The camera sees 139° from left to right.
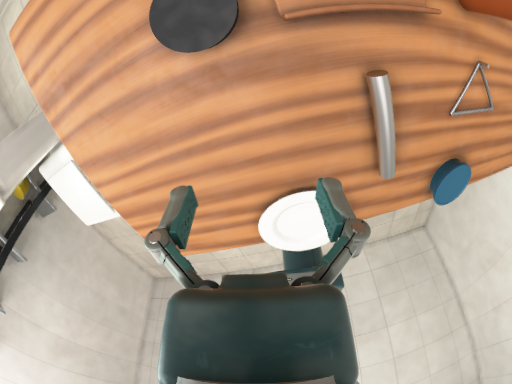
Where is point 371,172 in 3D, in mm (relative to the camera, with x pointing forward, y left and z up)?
(343, -210, 35)

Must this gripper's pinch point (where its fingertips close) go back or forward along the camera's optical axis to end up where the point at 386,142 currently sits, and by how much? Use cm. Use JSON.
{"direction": "forward", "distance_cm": 14.6}

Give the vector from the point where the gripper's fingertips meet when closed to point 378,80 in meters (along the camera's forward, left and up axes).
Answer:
(0.087, -0.154, 0.139)

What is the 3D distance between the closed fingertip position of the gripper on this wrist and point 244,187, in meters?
0.244

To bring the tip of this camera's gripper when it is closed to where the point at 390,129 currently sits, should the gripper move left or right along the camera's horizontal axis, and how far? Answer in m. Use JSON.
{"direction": "right", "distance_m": 0.193}

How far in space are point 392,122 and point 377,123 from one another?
2.3cm

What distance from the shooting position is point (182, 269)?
3.01 inches

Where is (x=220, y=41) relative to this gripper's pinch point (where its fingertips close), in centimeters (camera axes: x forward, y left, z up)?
(7.3, 4.0, 16.9)

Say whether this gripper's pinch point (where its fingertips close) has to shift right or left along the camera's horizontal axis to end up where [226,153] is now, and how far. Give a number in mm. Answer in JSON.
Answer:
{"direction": "left", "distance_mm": 45}

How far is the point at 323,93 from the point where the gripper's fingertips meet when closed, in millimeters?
208

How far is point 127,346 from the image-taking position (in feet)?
5.148

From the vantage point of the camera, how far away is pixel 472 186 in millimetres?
968

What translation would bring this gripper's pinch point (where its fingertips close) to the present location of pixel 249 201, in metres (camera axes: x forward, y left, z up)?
(0.266, 0.012, -0.018)

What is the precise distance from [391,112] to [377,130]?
1.47 inches

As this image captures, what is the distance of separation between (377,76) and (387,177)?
0.176 meters

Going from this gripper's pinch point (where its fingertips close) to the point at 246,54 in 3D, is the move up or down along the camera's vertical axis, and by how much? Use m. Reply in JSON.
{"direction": "up", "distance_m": 0.167}

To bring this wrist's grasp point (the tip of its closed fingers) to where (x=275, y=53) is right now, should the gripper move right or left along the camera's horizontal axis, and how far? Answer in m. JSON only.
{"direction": "right", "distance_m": 0.024}

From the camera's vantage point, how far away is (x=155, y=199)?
38.1cm

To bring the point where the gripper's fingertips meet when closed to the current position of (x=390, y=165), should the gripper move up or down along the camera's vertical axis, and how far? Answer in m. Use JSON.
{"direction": "up", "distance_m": 0.042}

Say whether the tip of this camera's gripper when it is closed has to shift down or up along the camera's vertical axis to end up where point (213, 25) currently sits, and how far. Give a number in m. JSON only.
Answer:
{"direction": "up", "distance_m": 0.177}
